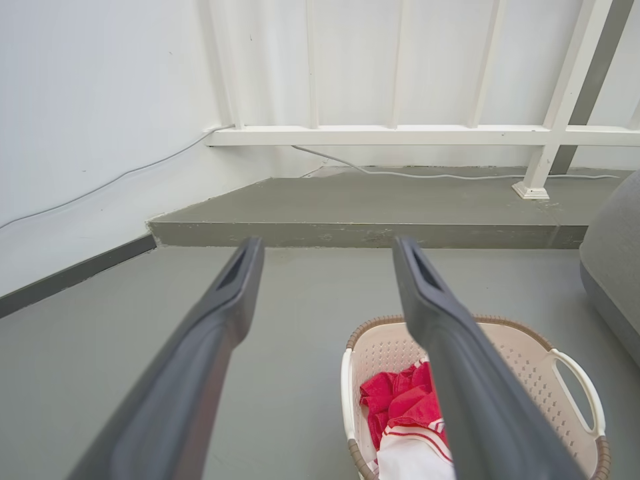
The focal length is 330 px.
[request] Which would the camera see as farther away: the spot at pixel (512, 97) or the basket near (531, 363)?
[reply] the spot at pixel (512, 97)
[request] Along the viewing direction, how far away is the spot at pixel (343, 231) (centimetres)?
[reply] ~81.1 cm
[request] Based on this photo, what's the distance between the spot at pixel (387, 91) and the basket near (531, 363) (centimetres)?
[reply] ~80.4 cm
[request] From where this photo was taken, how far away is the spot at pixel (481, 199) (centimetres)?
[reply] ~87.5 cm
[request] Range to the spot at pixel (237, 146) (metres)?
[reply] ~0.883 m
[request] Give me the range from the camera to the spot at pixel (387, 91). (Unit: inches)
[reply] ~37.9 in
